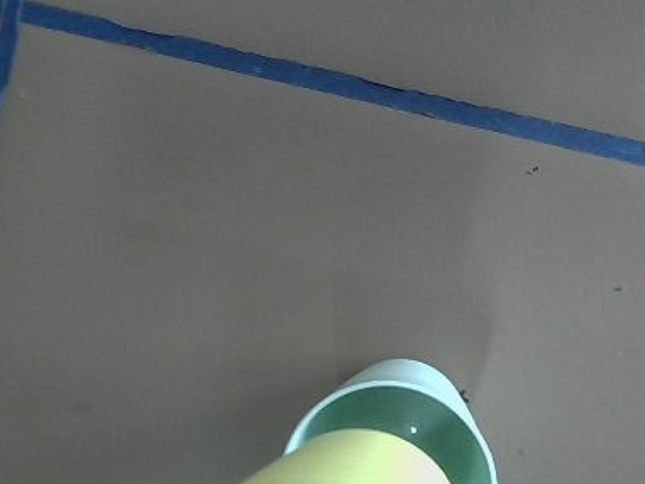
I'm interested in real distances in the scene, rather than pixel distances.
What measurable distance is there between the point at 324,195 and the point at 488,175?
2.88 inches

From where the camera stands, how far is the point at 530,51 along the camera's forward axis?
0.331 metres

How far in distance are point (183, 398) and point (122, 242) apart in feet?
0.250

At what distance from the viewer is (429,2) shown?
33.6 centimetres

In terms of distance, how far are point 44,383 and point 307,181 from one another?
0.154m

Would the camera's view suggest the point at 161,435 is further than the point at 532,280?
Yes

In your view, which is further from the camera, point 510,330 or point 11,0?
point 11,0

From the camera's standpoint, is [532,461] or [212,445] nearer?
[532,461]

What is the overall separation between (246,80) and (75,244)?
0.354ft

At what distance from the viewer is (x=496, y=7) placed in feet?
1.089

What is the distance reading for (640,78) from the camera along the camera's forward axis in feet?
1.064

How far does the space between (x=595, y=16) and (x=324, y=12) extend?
117mm

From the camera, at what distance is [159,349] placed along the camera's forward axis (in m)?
0.367

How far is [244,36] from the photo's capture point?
1.149 feet

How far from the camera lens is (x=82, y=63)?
14.28 inches

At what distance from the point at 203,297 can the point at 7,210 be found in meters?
0.098

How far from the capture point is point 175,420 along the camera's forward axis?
0.369 meters

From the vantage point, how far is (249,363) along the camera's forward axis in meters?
0.361

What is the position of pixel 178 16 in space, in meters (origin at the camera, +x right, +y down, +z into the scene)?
(-0.062, -0.099, 0.354)

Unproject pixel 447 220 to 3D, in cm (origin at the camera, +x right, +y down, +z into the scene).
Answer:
(5.5, -0.9, 34.2)

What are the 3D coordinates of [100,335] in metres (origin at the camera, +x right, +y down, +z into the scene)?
(-0.101, 0.043, 0.371)
